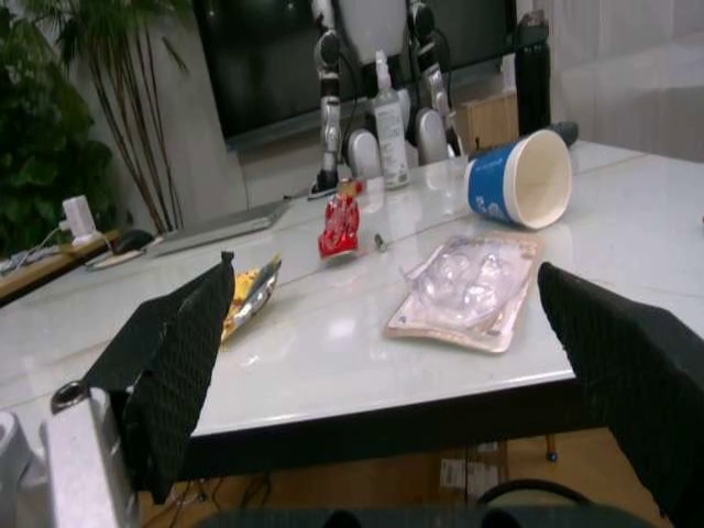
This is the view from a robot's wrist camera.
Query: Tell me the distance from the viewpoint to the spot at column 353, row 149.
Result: Approximately 42.5 in.
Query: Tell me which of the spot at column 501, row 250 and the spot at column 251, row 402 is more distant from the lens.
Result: That's the spot at column 501, row 250.
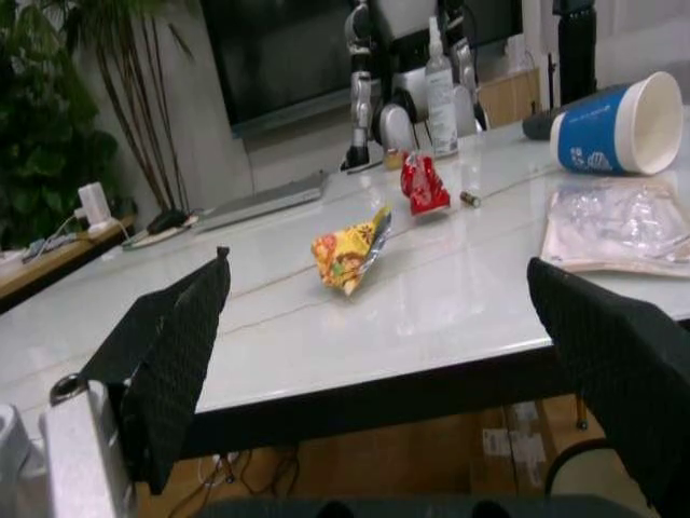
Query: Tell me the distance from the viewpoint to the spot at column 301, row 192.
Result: Approximately 30.3 in.
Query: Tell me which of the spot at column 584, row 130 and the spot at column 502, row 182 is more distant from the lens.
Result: That's the spot at column 502, row 182.
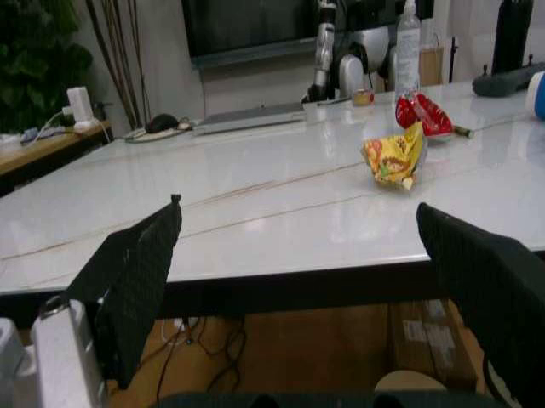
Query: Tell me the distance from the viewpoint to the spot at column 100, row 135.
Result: Approximately 60.9 in.
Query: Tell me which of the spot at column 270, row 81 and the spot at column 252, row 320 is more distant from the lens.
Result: That's the spot at column 270, row 81.
